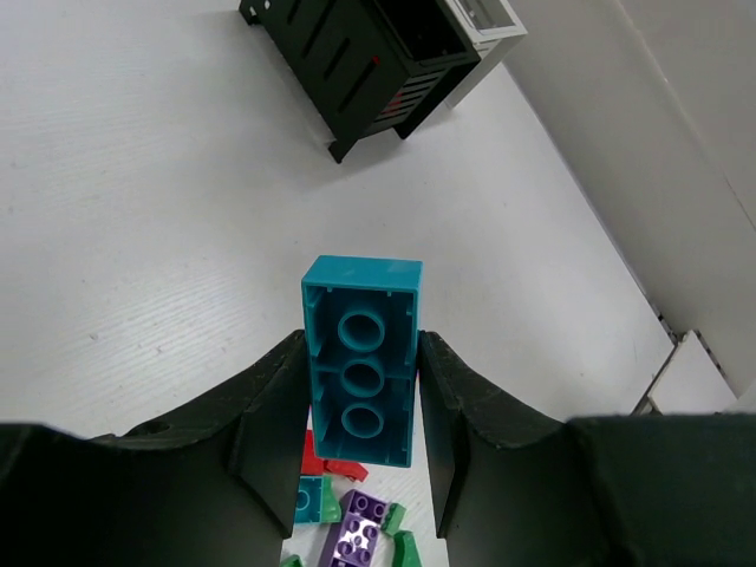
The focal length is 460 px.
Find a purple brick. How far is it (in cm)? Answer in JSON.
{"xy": [356, 502], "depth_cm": 34.6}
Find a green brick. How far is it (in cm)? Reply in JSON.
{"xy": [392, 522], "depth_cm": 36.7}
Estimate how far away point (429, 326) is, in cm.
45.8
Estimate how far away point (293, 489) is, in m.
0.12
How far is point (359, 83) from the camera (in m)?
0.40
